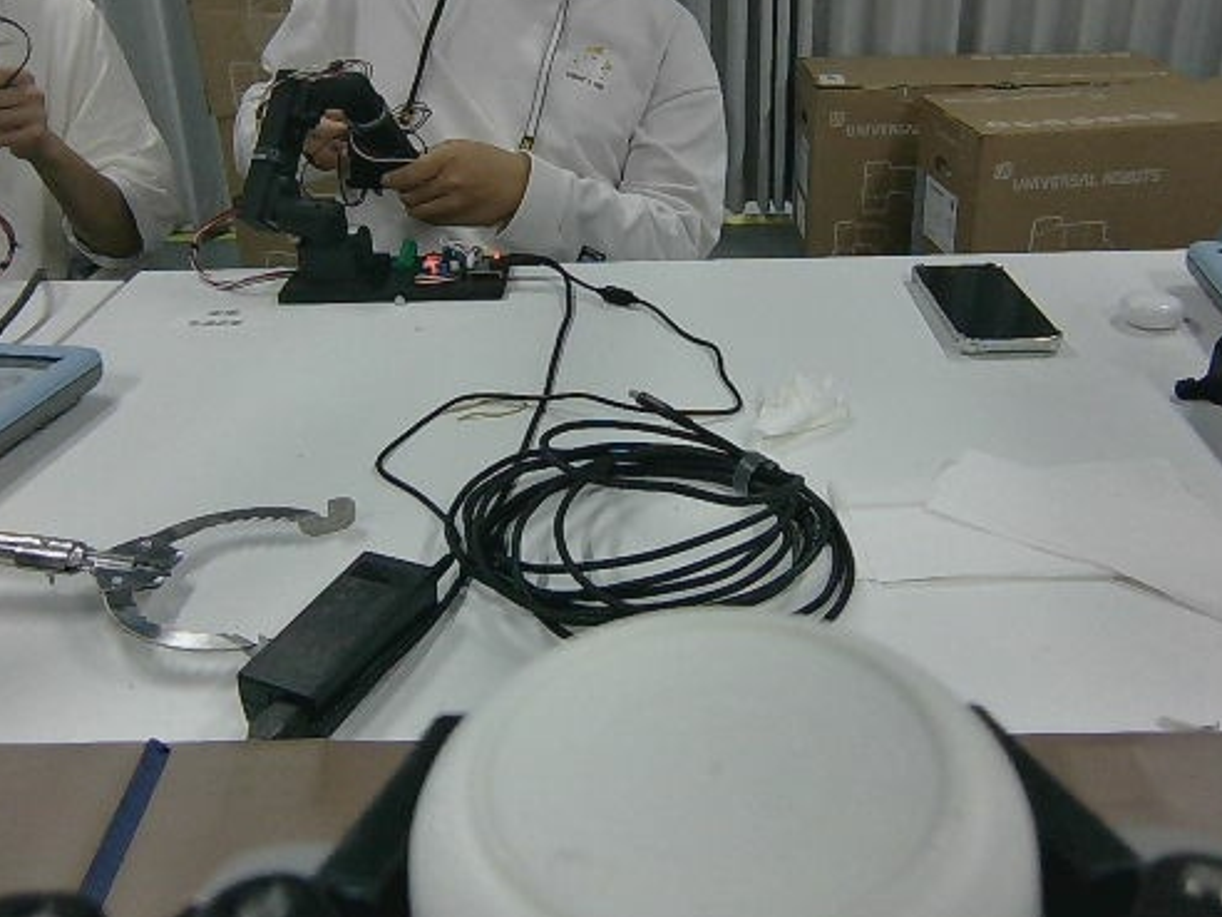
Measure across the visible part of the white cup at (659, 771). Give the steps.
Actual size ≈ 5.9 cm
Endpoints: (433, 771), (1014, 771)
Size in the image = 1014 - 433 = 581 px
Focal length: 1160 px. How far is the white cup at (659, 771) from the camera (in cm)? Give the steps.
Depth = focal length * actual size / size in the image = 1160 * 5.9 / 581 = 11.8 cm
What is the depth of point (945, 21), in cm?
316.6
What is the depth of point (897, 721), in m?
0.119
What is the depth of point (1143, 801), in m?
0.393
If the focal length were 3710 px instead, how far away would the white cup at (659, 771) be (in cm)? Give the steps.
Depth = focal length * actual size / size in the image = 3710 * 5.9 / 581 = 37.7 cm
